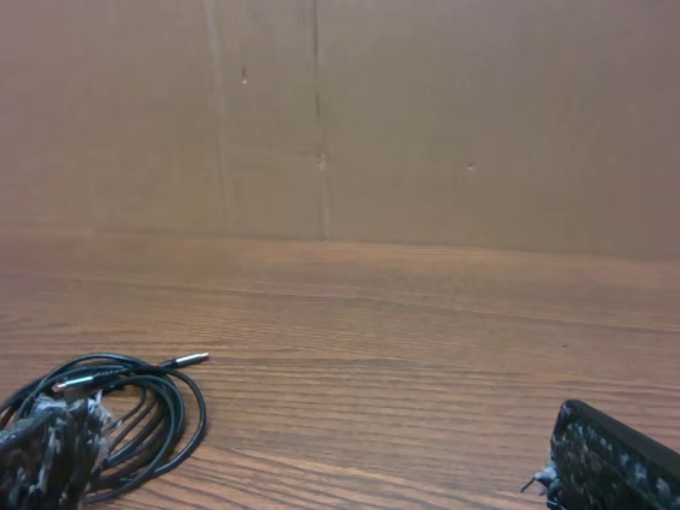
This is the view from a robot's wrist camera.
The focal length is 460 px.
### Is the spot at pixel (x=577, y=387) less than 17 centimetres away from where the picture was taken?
Nope

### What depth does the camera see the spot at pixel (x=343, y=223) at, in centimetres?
63.7 centimetres

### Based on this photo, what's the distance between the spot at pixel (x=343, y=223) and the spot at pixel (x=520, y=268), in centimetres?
23.5 centimetres

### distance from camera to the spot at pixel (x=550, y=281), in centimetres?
52.0 centimetres

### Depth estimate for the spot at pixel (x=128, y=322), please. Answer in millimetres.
477 millimetres

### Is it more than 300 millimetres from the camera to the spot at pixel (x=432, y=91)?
Yep

